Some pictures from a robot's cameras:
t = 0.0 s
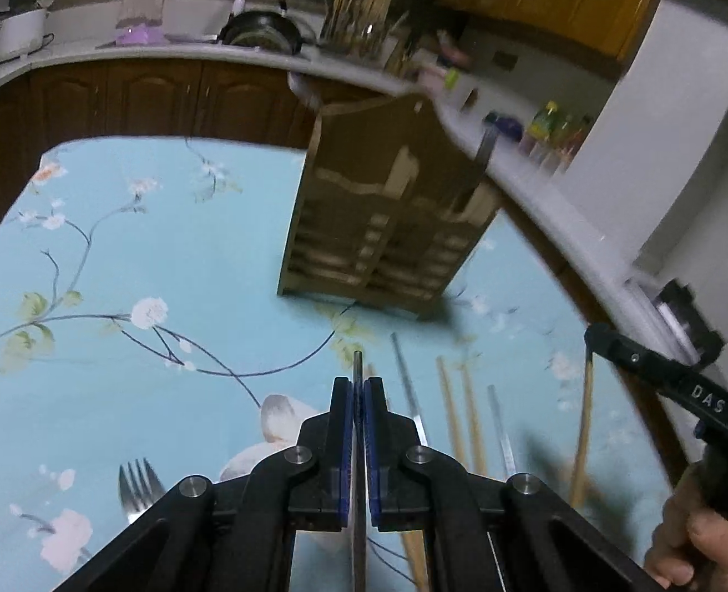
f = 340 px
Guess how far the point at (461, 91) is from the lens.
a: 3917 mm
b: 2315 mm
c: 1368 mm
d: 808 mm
c: 1368 mm
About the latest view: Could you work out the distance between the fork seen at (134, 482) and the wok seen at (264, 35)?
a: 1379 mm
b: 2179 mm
a: 1379 mm
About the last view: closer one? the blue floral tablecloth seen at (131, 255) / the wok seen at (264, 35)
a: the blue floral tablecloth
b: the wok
a: the blue floral tablecloth
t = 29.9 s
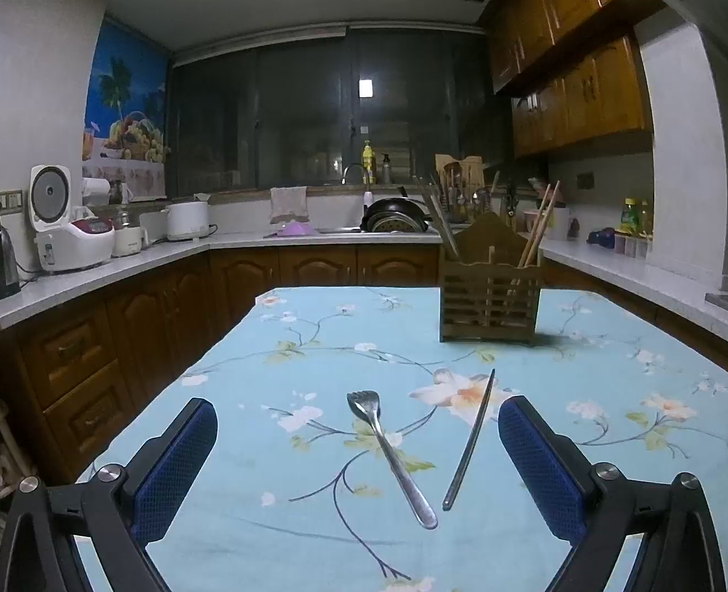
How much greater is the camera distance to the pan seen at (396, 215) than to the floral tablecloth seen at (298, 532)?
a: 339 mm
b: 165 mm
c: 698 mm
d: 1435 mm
d: 1435 mm
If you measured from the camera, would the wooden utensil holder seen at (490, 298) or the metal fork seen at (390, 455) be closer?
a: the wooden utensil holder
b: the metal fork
b: the metal fork
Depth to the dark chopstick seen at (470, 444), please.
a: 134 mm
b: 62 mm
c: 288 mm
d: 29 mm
c: 288 mm
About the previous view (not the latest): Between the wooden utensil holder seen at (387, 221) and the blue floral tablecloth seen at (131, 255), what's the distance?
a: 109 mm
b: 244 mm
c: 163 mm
b: 244 mm
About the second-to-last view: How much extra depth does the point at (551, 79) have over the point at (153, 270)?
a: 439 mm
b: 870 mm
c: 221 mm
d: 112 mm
b: 870 mm
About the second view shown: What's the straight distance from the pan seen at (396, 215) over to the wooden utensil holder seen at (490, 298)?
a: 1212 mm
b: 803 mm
a: 1212 mm
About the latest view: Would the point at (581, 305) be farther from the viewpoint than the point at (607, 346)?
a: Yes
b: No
a: Yes
